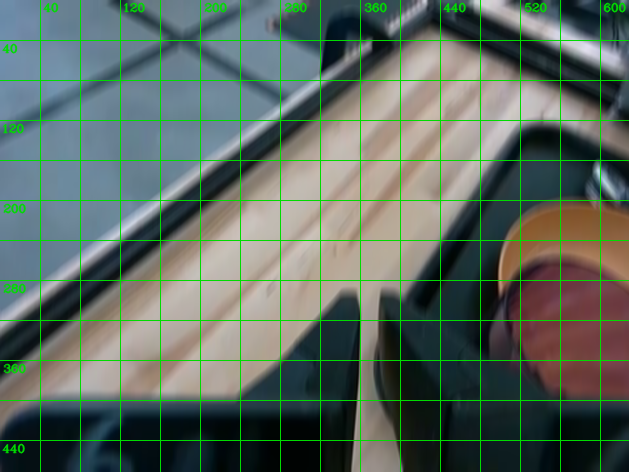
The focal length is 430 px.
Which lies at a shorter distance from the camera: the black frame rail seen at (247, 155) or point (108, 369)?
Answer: The closer one is point (108, 369).
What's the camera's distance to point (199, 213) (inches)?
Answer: Maybe 16.9 inches.
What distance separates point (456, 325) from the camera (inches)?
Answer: Maybe 15.1 inches.
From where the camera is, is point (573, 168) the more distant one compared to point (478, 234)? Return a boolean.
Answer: True
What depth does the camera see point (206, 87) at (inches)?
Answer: Around 73.0 inches.
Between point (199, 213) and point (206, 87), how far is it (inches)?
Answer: Just about 62.7 inches.
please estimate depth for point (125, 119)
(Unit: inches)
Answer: 66.9 inches, roughly.
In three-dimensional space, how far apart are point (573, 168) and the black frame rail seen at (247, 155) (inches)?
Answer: 16.0 inches
